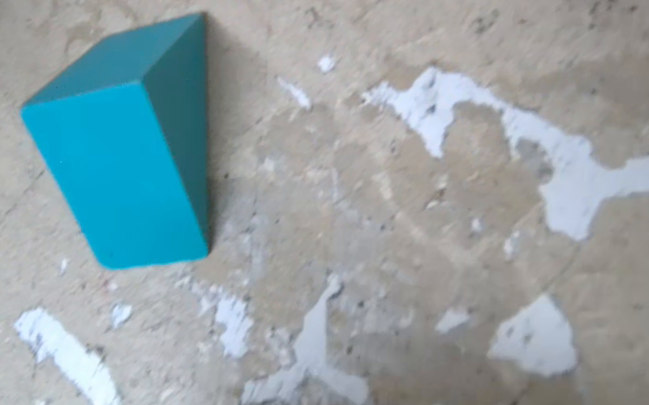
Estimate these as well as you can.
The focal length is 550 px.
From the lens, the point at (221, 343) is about 12 centimeters away.
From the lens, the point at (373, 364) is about 11 centimeters away.
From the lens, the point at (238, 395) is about 12 centimeters away.
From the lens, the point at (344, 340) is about 11 centimeters away.
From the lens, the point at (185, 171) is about 12 centimeters away.
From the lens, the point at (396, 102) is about 12 centimeters away.
